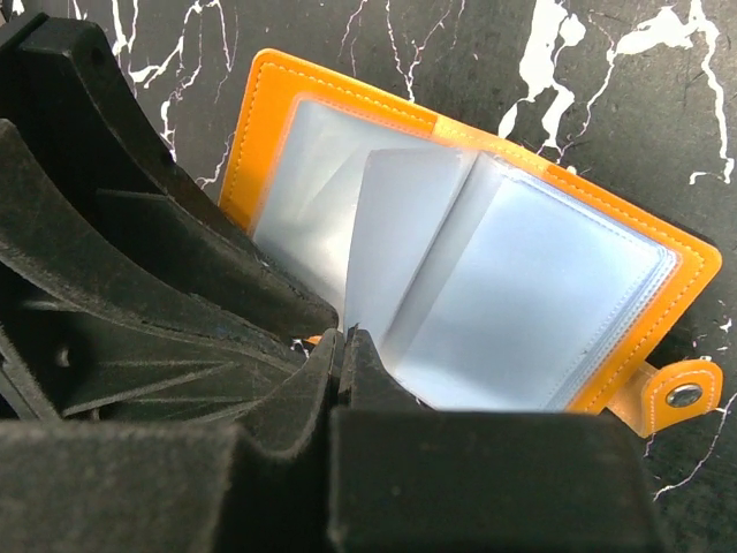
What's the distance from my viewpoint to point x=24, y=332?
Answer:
11.3 cm.
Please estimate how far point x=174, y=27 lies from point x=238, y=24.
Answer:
4.0 cm.
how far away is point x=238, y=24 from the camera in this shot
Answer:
21.4 cm.
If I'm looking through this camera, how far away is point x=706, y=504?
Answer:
16.5 cm.
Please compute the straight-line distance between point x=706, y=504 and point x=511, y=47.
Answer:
16.6 cm.
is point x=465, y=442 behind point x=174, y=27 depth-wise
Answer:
No.
